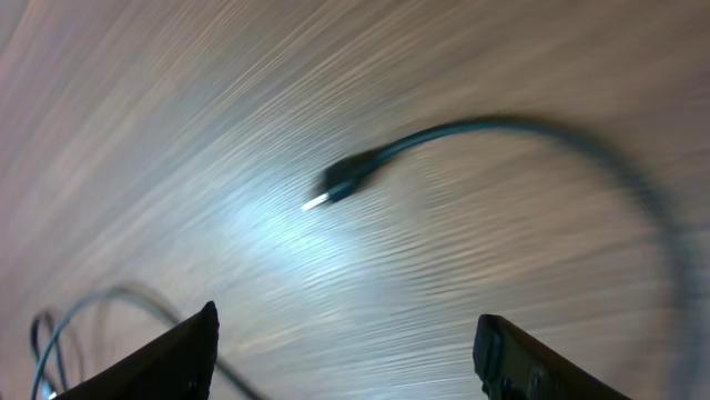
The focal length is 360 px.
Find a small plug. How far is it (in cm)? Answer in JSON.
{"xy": [346, 173], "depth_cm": 20.6}
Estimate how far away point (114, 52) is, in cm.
28.8
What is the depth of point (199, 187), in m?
0.265
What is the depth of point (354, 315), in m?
0.218
